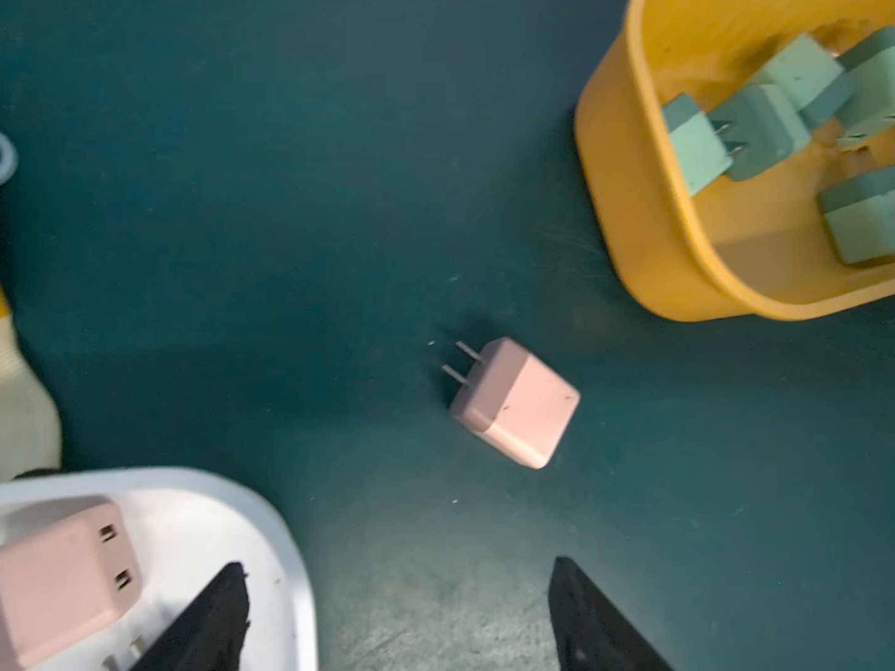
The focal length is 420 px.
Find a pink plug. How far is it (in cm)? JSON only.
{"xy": [516, 401], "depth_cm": 18.3}
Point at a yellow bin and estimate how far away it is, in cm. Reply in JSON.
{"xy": [699, 48], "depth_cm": 23.6}
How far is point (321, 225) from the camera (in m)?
0.207
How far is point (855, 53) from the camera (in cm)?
23.5
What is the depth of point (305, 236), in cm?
20.5
